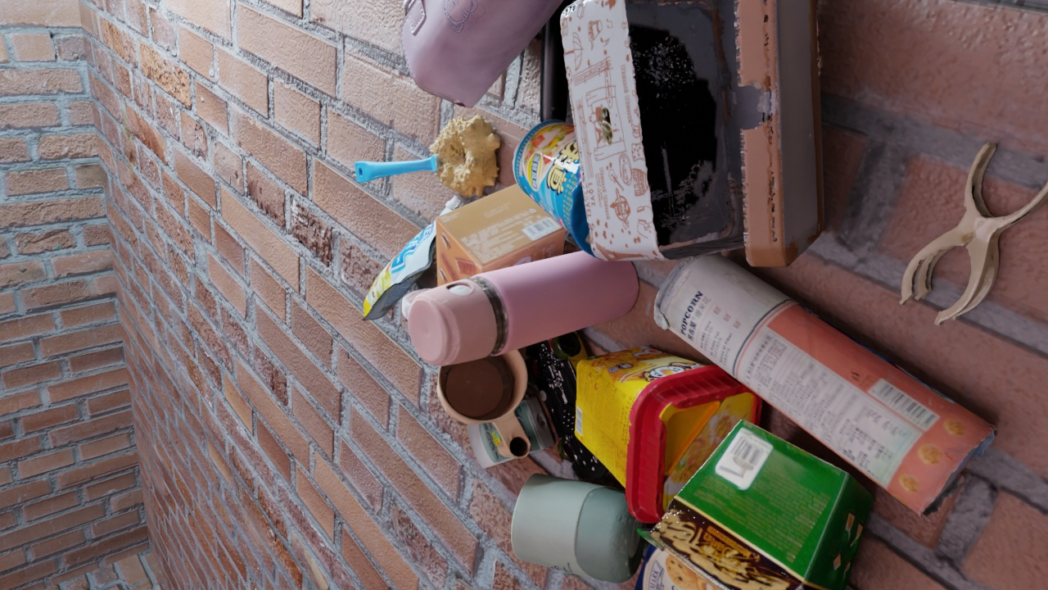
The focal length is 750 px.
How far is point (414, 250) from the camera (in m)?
0.817
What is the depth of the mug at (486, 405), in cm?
74.4
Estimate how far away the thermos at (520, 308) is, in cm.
61.7
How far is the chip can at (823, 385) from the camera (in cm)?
49.7
